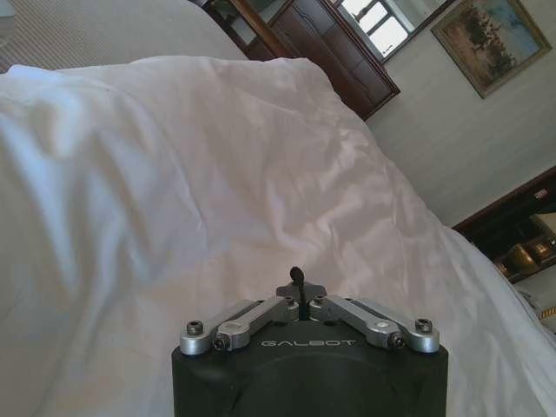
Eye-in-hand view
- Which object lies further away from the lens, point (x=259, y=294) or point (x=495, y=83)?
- Point (x=495, y=83).
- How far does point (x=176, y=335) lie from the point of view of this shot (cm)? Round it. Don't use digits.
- Twenty-one centimetres.
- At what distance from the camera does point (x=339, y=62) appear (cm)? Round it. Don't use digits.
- Two hundred seventy-nine centimetres.
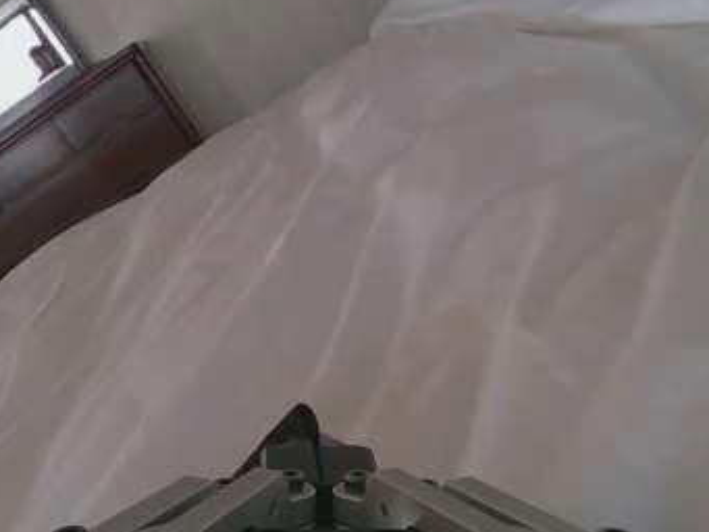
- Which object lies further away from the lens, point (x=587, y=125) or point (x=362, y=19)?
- Point (x=362, y=19).
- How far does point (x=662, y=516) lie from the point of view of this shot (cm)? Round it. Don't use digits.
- Twenty-three centimetres.
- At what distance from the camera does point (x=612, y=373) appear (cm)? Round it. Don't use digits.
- Twenty-nine centimetres.
